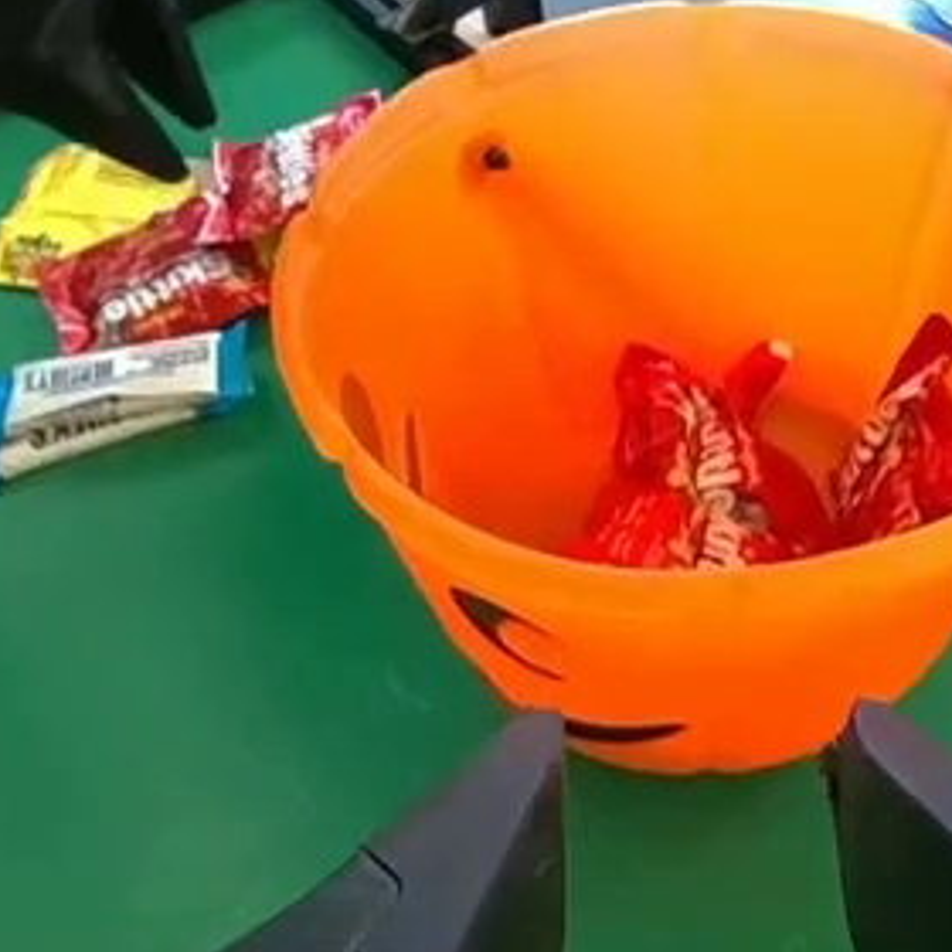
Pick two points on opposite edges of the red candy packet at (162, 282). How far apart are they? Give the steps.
Actual size ~ 7.5 cm
Edge pixels: (59, 331), (244, 245)
Size in pixels = sqrt((244 - 59)**2 + (331 - 245)**2) = 204 px
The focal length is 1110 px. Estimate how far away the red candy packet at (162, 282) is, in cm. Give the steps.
Depth = focal length * actual size / size in pixels = 1110 * 7.5 / 204 = 40.8 cm
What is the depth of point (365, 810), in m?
0.307
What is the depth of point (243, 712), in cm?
32.5
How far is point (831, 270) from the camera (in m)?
0.319
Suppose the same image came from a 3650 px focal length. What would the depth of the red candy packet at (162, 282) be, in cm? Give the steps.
Depth = focal length * actual size / size in pixels = 3650 * 7.5 / 204 = 134.2 cm
